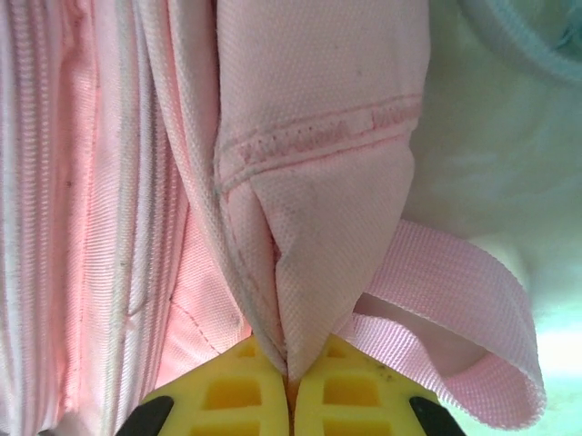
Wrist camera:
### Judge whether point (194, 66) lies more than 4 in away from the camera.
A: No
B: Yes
A

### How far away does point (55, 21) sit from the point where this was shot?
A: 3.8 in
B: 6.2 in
A

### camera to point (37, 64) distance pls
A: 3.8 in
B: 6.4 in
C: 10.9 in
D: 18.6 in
A

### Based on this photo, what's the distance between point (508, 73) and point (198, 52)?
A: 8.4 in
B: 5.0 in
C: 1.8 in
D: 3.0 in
D

